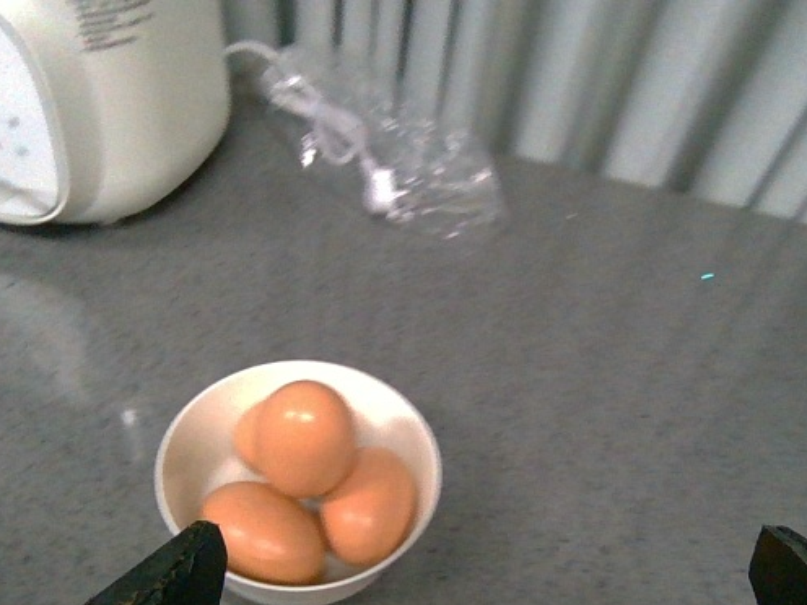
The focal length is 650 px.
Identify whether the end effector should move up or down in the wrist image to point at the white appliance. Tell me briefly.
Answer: Up.
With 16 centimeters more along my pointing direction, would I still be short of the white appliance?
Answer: yep
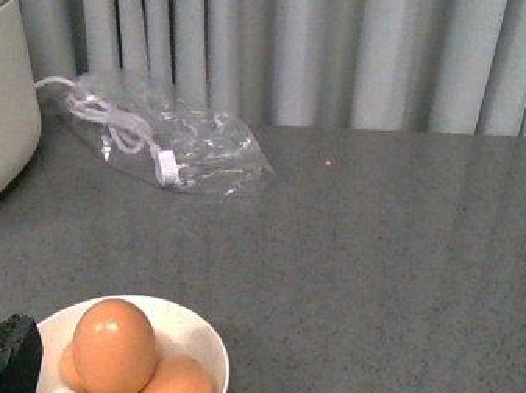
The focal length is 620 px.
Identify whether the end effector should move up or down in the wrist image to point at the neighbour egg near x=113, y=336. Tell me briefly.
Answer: Down.
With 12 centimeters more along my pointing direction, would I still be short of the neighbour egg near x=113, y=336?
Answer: yep
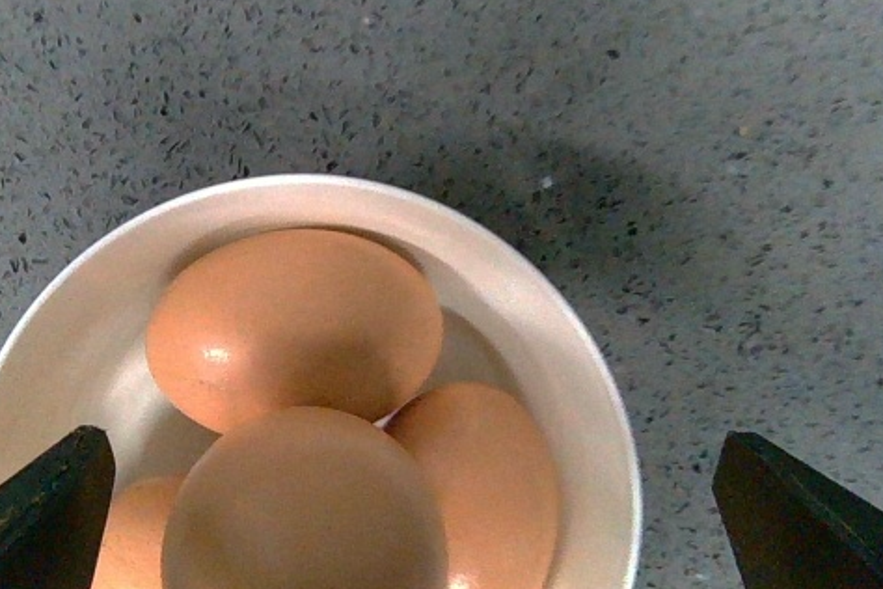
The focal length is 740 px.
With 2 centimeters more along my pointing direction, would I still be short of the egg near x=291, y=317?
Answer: yep
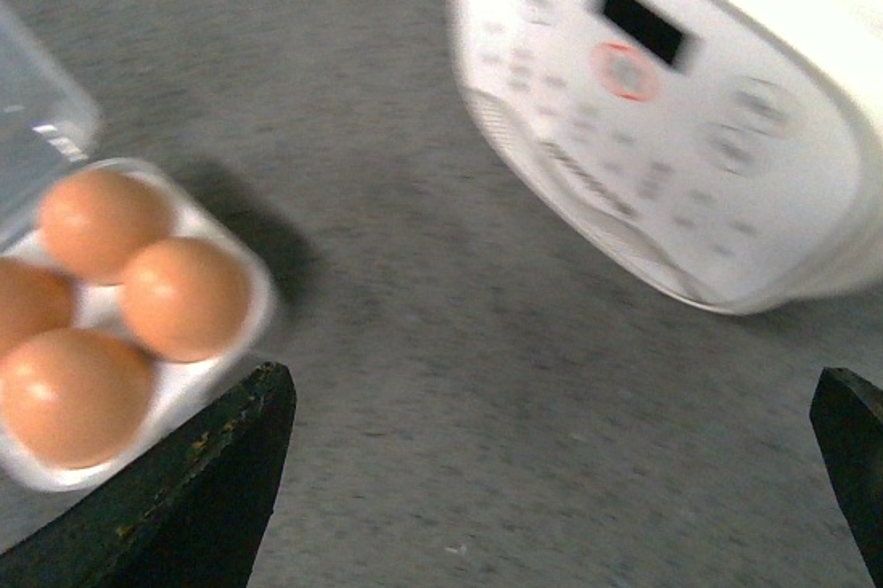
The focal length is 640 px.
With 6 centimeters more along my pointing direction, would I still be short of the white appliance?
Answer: yep
